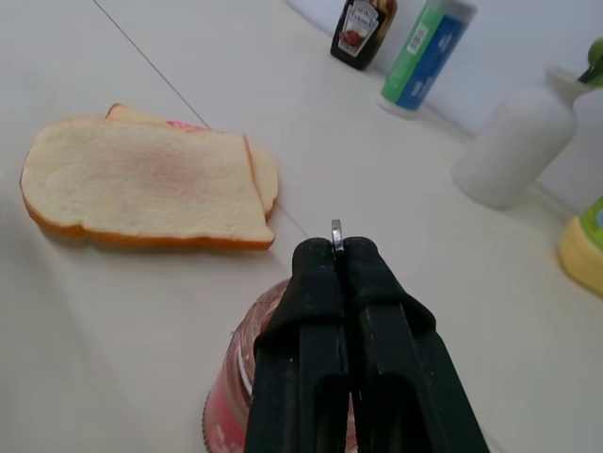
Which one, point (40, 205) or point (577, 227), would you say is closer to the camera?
point (40, 205)

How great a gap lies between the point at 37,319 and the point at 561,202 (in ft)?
1.850

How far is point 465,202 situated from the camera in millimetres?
397

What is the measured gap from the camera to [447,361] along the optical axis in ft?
0.205

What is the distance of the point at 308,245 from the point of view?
3.62 inches

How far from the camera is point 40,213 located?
0.186 metres

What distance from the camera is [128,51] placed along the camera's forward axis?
375mm

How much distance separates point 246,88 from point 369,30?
0.828ft

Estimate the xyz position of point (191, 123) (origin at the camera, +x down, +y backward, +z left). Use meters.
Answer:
(-0.092, -0.323, 0.092)

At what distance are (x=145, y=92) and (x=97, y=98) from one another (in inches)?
1.70

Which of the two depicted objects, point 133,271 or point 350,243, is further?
point 133,271

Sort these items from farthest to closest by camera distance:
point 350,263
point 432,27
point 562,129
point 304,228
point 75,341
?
point 432,27, point 562,129, point 304,228, point 75,341, point 350,263

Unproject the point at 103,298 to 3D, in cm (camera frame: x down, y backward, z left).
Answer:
(3.5, -18.6, 9.8)

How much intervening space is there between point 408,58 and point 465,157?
14.7cm

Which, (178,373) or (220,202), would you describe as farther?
(220,202)

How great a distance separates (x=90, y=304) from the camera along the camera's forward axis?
0.182 metres

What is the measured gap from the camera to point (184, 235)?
0.209 metres

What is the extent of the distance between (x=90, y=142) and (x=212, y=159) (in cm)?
7.5

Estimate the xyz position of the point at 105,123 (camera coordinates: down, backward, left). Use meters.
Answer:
(-0.070, -0.243, 0.126)

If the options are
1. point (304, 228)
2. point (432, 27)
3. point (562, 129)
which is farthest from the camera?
point (432, 27)

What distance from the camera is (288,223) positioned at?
275mm

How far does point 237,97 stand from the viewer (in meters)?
0.383

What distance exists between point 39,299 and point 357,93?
1.471ft
